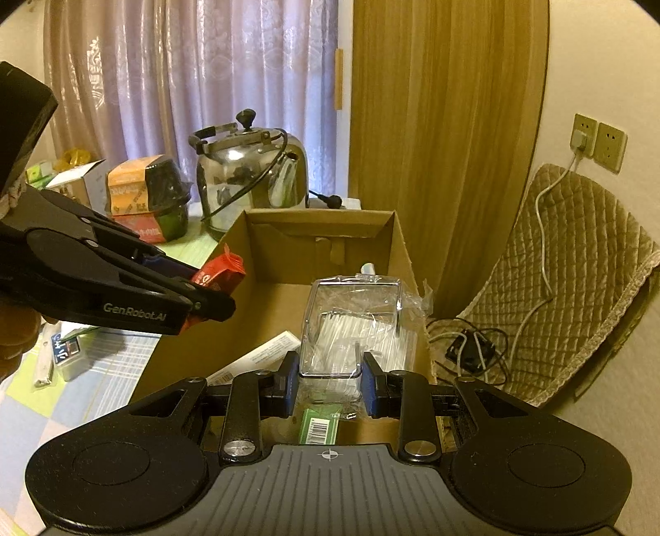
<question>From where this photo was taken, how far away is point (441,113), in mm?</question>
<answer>The camera's distance to point (441,113) comes out to 610 mm.</answer>
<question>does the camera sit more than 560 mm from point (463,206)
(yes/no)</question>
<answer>yes</answer>
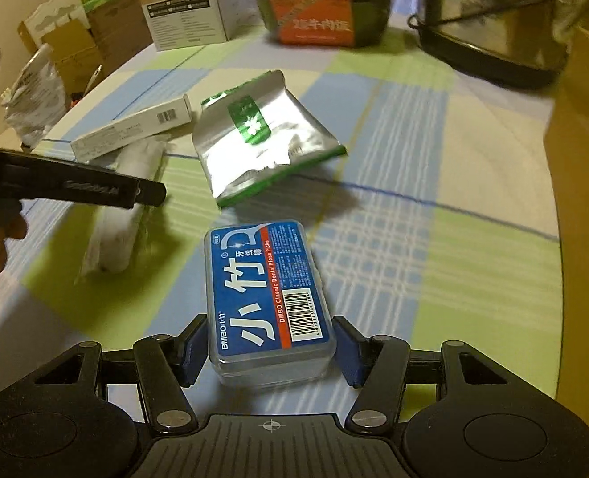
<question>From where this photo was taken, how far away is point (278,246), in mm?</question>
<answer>The camera's distance to point (278,246) comes out to 151 mm.</answer>
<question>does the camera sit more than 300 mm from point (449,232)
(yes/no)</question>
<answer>no</answer>
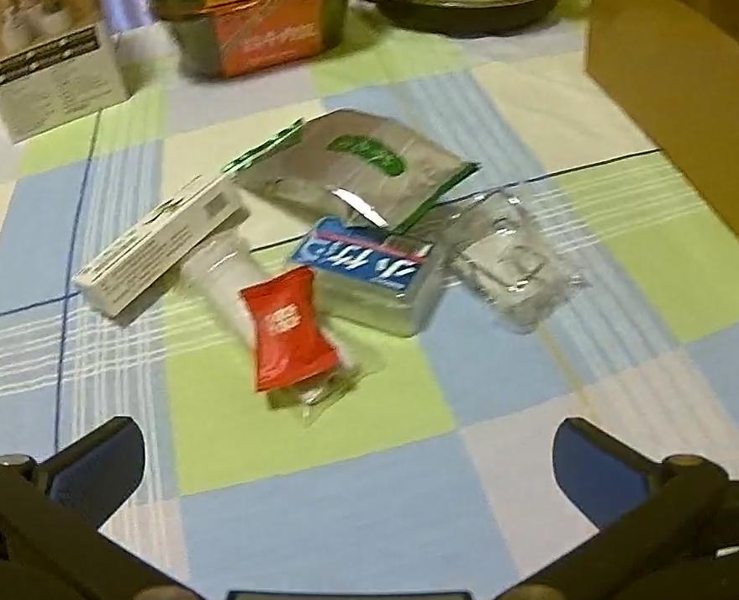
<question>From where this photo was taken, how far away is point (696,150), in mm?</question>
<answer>The camera's distance to point (696,150) comes out to 413 mm.</answer>
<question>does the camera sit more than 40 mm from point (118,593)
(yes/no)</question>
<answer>yes</answer>
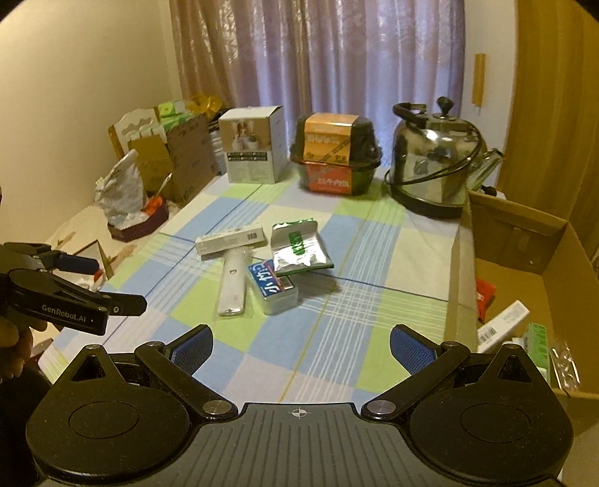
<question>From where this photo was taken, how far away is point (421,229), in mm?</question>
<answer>The camera's distance to point (421,229) comes out to 525 mm.</answer>
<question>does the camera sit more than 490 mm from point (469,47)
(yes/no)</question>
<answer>yes</answer>
